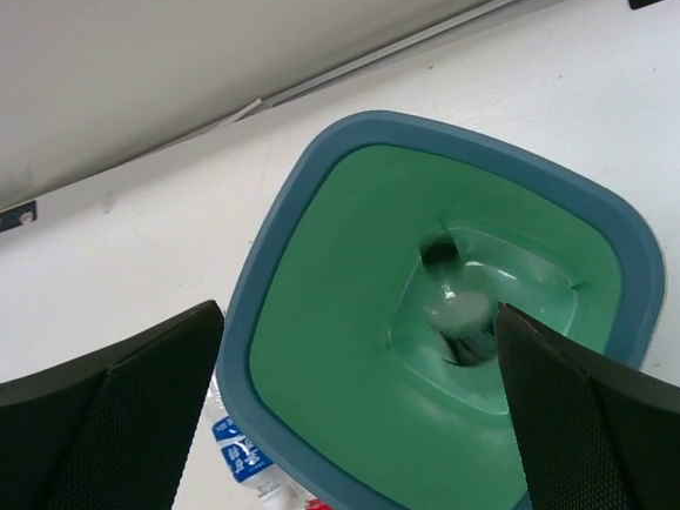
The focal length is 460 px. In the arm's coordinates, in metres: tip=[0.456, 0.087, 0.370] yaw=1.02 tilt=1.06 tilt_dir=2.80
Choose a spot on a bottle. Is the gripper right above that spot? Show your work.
Bottle: pixel (460, 311)
Where the gripper would land: (492, 323)
Gap right in the image ≈ -0.030 m
Gap up in the image ≈ 0.012 m
Image right, in the arm's axes = (cos(yaw), sin(yaw)) = (cos(1.02), sin(1.02)) = (0.523, 0.852)
Image up, in the arm's axes = (-sin(yaw), cos(yaw)) = (-0.852, 0.523)
Move = gap right × image right + gap up × image up = -0.030 × (0.523, 0.852) + 0.012 × (-0.852, 0.523) = (-0.026, -0.019) m
Target = tip + move = (0.456, 0.087) + (-0.026, -0.019) = (0.430, 0.068) m
Length of the move = √((-0.026)² + (-0.019)²) = 0.032 m
Lined up (within 0.02 m)? 0.032 ≥ 0.02, so no
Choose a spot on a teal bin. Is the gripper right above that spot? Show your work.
Teal bin: pixel (337, 380)
Where the gripper would land: (492, 323)
Gap right in the image ≈ -0.098 m
Gap up in the image ≈ -0.045 m
Image right, in the arm's axes = (cos(yaw), sin(yaw)) = (cos(1.02), sin(1.02)) = (0.523, 0.852)
Image up, in the arm's axes = (-sin(yaw), cos(yaw)) = (-0.852, 0.523)
Move = gap right × image right + gap up × image up = -0.098 × (0.523, 0.852) + (-0.045) × (-0.852, 0.523) = (-0.013, -0.107) m
Target = tip + move = (0.456, 0.087) + (-0.013, -0.107) = (0.443, -0.020) m
Length of the move = √((-0.013)² + (-0.107)²) = 0.108 m
Lined up (within 0.02 m)? 0.108 ≥ 0.02, so no
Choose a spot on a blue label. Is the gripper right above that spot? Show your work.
Blue label: pixel (247, 461)
Where the gripper would land: (492, 323)
Gap right in the image ≈ -0.255 m
Gap up in the image ≈ -0.148 m
Image right, in the arm's axes = (cos(yaw), sin(yaw)) = (cos(1.02), sin(1.02)) = (0.523, 0.852)
Image up, in the arm's axes = (-sin(yaw), cos(yaw)) = (-0.852, 0.523)
Move = gap right × image right + gap up × image up = -0.255 × (0.523, 0.852) + (-0.148) × (-0.852, 0.523) = (-0.007, -0.295) m
Target = tip + move = (0.456, 0.087) + (-0.007, -0.295) = (0.449, -0.208) m
Length of the move = √((-0.007)² + (-0.295)²) = 0.295 m
Lined up (within 0.02 m)? 0.295 ≥ 0.02, so no
